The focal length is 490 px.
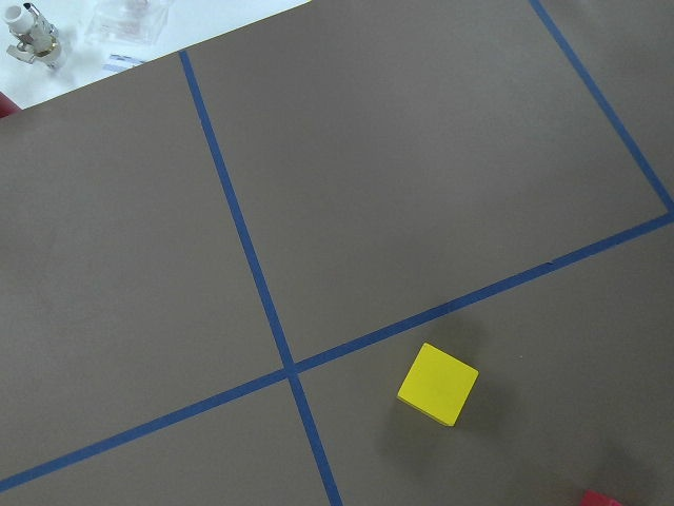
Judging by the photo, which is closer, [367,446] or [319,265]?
[367,446]

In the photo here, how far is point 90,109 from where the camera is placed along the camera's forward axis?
1.818 feet

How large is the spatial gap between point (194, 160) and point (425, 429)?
355 mm

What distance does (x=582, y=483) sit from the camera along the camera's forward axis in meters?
0.400

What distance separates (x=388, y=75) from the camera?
531 millimetres

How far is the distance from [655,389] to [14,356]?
0.591 metres

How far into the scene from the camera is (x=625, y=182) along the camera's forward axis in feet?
1.548

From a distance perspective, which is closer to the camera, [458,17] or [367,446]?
[367,446]

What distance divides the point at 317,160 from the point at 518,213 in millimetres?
208

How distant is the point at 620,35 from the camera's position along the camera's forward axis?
52.0cm

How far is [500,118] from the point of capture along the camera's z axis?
50.4 centimetres

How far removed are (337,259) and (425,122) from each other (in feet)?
0.569

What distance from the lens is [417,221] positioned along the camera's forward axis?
0.480 m

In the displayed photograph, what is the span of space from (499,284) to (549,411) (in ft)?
0.385

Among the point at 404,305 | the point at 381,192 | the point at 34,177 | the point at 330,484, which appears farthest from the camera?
the point at 34,177

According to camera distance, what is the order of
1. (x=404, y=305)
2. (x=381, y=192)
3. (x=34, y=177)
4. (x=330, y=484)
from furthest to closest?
(x=34, y=177), (x=381, y=192), (x=404, y=305), (x=330, y=484)

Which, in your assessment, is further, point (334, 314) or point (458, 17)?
point (458, 17)

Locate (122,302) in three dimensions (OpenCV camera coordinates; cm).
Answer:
(-21.2, 4.6, 48.4)

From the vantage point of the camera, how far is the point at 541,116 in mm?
501

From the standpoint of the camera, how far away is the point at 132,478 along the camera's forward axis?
0.436 metres

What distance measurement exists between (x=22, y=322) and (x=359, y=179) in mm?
366

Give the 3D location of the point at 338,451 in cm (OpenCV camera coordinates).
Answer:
(0.1, 17.2, 42.7)

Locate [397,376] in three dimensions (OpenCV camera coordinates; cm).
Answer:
(5.5, 11.0, 44.1)
